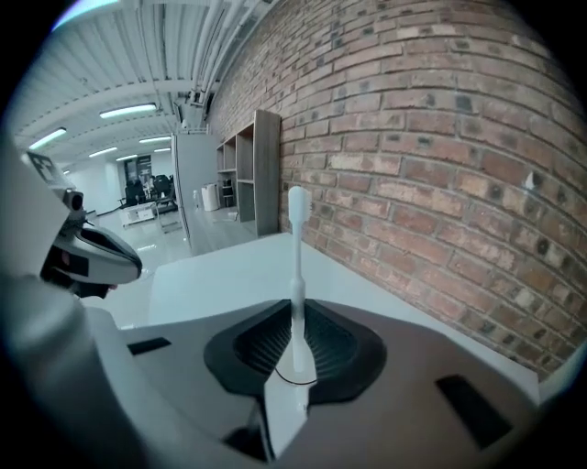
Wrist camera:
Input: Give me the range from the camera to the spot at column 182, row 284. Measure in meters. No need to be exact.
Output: 0.35 meters.
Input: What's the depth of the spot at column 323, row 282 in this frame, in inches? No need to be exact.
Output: 16 inches.
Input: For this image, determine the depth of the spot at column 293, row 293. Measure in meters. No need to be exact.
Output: 0.11 meters.
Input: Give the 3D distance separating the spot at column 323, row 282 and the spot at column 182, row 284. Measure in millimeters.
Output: 444 millimeters.
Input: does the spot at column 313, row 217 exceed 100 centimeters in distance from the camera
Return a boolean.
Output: False
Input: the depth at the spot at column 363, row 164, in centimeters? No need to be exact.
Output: 34 centimeters.
